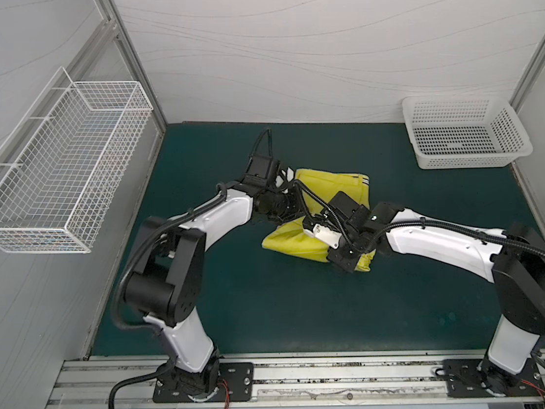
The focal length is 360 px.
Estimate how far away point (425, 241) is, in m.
0.554
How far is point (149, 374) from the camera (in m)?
0.631
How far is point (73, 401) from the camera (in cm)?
73.4
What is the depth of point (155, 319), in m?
0.514
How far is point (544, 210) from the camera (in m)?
1.071
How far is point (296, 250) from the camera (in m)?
0.842
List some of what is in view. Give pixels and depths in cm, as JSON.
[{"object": "white plastic perforated basket", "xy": [477, 131], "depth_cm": 122.0}, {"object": "aluminium base rail", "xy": [281, 378], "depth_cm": 76.5}]
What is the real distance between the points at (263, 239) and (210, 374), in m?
0.300
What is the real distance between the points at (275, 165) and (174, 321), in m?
0.387
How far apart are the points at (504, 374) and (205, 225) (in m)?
0.596
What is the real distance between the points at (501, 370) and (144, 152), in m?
1.127
